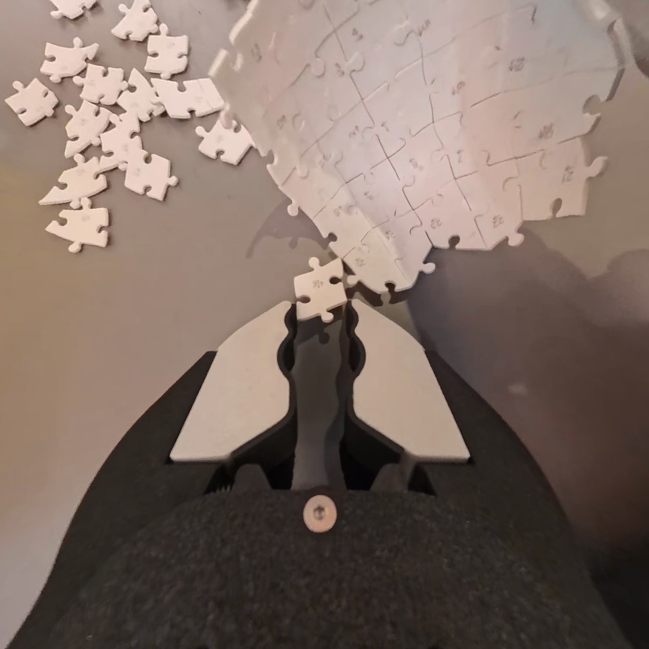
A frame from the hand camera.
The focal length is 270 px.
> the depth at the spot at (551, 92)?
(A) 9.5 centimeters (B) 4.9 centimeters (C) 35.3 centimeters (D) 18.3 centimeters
A
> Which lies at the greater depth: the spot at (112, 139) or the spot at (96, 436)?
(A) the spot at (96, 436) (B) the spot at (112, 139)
B
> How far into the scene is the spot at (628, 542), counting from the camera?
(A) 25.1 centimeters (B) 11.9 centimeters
B
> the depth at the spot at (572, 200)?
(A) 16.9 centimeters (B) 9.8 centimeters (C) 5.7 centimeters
B
